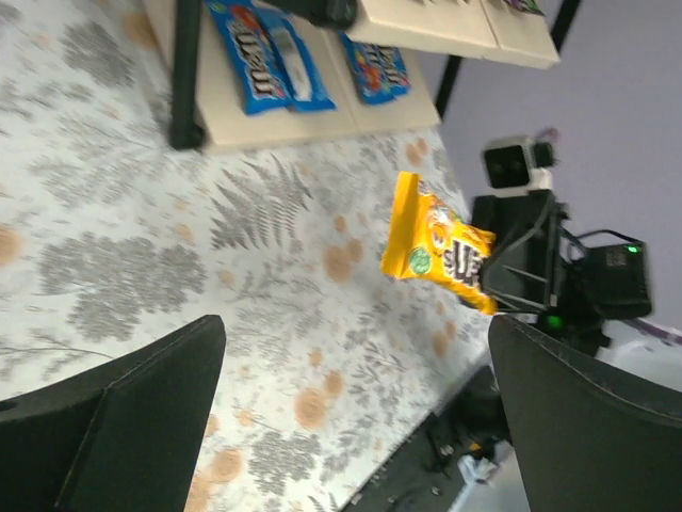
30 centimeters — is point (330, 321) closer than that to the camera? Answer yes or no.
No.
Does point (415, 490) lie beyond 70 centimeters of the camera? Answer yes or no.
No.
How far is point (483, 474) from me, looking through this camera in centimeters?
About 66.0 centimeters from the camera.
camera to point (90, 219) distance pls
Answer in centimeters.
37.8 centimeters, roughly.
